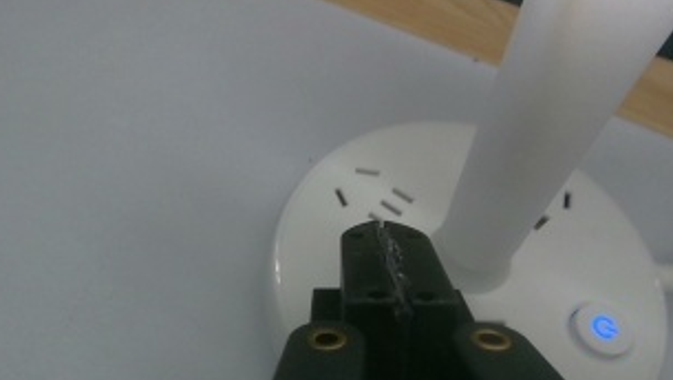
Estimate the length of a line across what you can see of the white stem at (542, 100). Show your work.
Physical size ≈ 2.2 cm
Edges: (500, 71), (596, 138)
Size in the image = sqrt((596 - 500)^2 + (138 - 71)^2) = 117 px
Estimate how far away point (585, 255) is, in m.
0.143
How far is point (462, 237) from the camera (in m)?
0.125
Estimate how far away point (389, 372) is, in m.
0.075
